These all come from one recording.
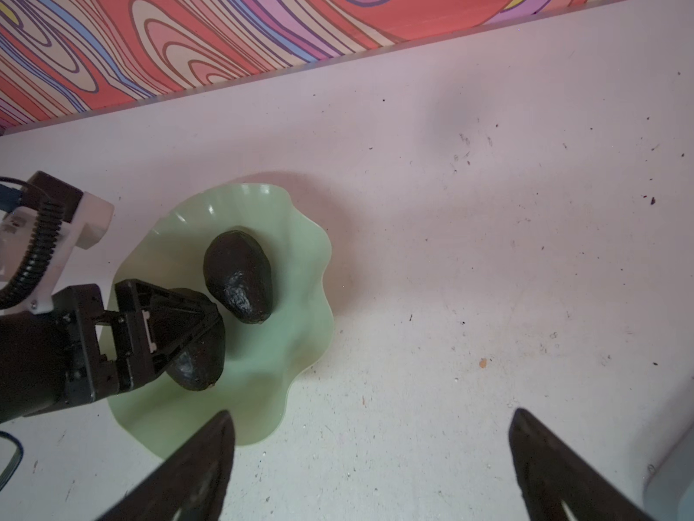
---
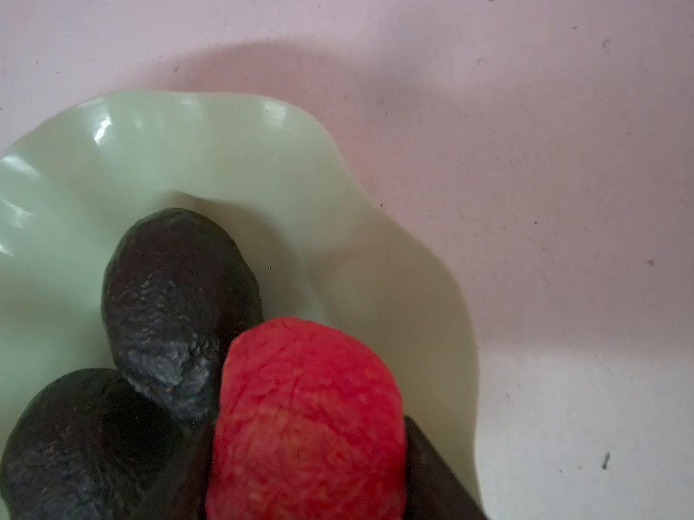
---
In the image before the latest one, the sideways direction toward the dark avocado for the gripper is left.
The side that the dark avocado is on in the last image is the left.
